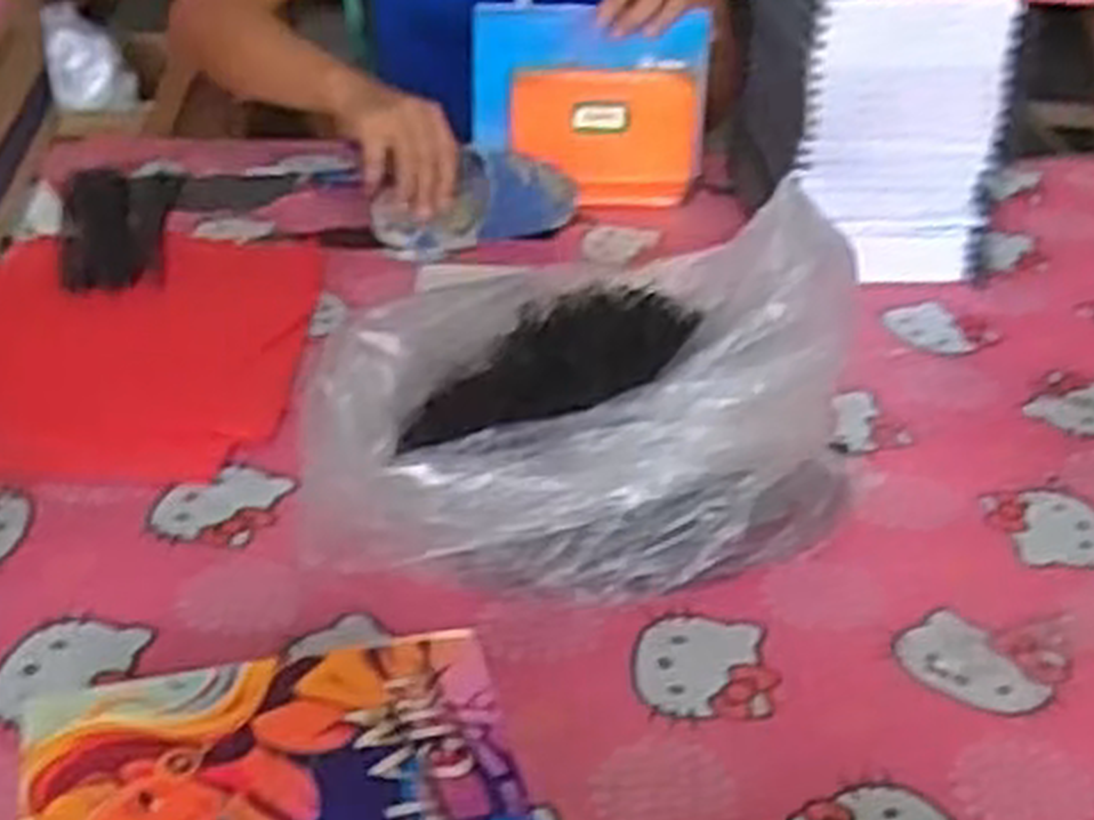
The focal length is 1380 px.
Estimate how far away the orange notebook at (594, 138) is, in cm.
119.6
